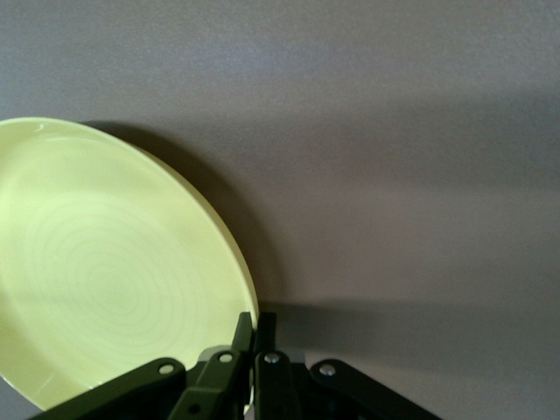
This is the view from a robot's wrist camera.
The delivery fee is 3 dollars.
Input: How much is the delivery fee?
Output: The delivery fee is 3 dollars.
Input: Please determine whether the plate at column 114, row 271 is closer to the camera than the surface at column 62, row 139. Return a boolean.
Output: false
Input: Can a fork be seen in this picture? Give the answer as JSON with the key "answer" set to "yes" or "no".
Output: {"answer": "no"}
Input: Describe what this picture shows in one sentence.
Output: A pale yellow-green plate lies on a plain grey surface, with a black gripper at its lower right edge.
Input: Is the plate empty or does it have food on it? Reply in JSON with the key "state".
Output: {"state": "empty"}
